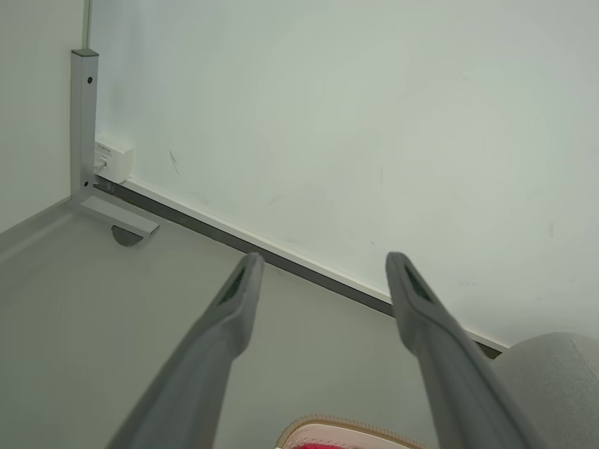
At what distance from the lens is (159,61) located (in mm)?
655

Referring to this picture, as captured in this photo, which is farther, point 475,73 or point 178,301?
point 178,301

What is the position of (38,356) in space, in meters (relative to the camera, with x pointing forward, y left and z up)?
(0.478, 0.416, -0.210)

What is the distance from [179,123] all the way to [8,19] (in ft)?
1.096

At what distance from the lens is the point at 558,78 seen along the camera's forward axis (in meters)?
0.528

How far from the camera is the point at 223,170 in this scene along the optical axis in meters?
0.747

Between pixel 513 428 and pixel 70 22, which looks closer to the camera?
pixel 513 428

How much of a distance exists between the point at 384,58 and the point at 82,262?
732mm

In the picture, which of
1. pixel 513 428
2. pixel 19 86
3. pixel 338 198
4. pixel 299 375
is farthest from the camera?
pixel 338 198

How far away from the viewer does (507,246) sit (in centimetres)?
70.2

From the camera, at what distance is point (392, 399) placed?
64.8cm

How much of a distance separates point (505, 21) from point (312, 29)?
0.342m

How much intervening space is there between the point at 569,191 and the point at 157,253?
3.106ft

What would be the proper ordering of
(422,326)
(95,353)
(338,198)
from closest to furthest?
1. (422,326)
2. (95,353)
3. (338,198)

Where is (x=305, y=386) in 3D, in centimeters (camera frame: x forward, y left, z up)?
(60.1, -1.3, -33.1)

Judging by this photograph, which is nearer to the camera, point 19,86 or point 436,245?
point 19,86

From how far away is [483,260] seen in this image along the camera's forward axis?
0.733m

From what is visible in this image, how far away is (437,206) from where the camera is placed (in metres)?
0.690

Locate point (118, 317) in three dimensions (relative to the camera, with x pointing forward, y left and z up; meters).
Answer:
(0.580, 0.343, -0.177)

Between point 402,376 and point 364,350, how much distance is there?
4.37 inches

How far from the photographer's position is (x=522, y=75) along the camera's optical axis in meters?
0.539

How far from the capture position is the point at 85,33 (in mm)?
525

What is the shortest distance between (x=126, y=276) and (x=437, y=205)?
0.707 meters
